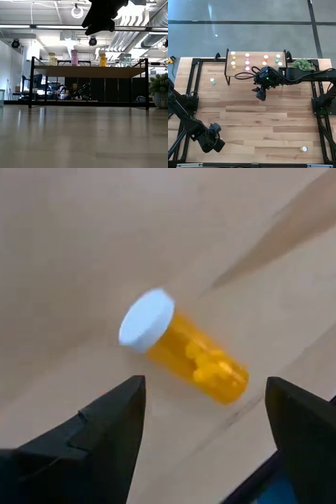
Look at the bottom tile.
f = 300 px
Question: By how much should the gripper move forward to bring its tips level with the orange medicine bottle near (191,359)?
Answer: approx. 2.6 cm

